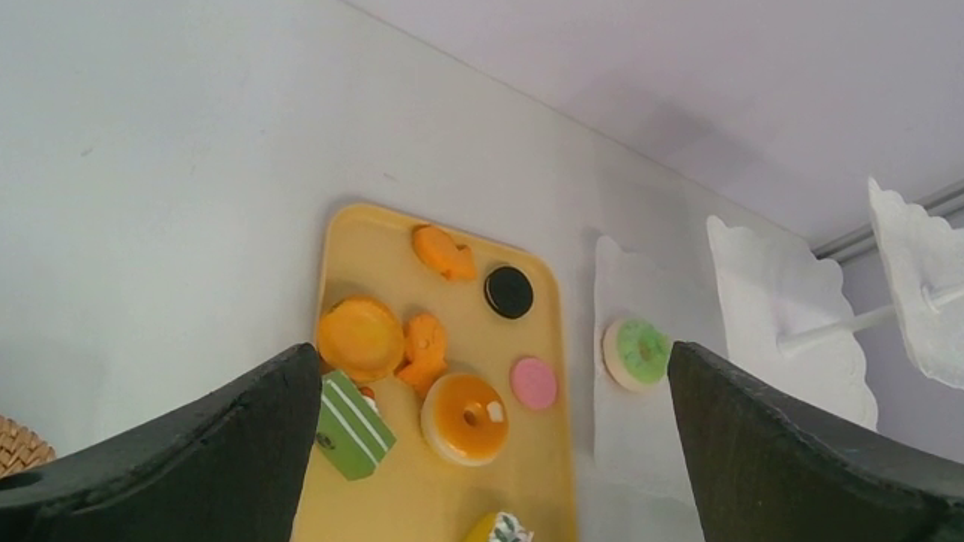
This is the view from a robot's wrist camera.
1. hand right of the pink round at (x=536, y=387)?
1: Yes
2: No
2: No
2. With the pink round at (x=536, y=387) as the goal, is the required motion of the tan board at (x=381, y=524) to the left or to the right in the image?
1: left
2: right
2: right
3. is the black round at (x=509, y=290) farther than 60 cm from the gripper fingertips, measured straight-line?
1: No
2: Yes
1: No
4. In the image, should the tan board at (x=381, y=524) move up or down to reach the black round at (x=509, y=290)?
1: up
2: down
1: up
